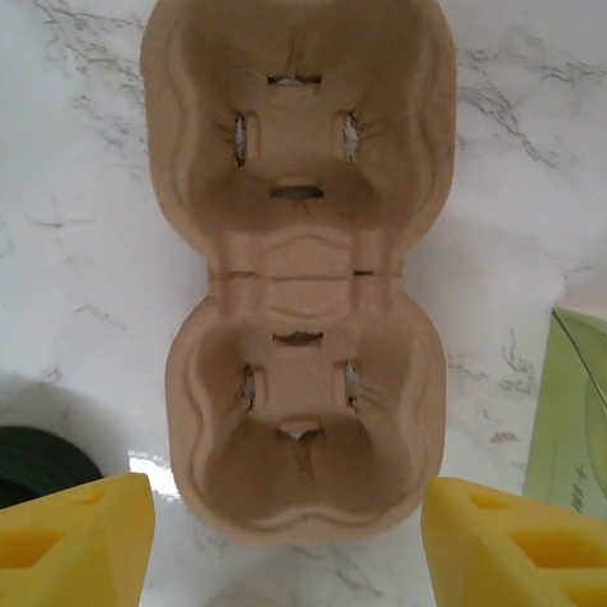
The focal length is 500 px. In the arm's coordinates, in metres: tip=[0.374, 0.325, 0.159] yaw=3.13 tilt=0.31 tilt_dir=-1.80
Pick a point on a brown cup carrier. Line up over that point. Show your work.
Brown cup carrier: pixel (299, 267)
Going straight down, the gripper lands at: (269, 351)
Error right in the image ≈ 0.009 m
Error up in the image ≈ 0.039 m
Image right, in the arm's axes = (cos(yaw), sin(yaw)) = (cos(3.13), sin(3.13)) = (-1.000, 0.012)
Image up, in the arm's axes = (-sin(yaw), cos(yaw)) = (-0.012, -1.000)
Move = error right × image right + error up × image up = 0.009 × (-1.000, 0.012) + 0.039 × (-0.012, -1.000) = (-0.009, -0.039) m
Target = tip + move = (0.374, 0.325) + (-0.009, -0.039) = (0.365, 0.286) m
Distance to move = √((-0.009)² + (-0.039)²) = 0.040 m
Lined up before the move (within 0.02 m)? 0.040 ≥ 0.02, so no
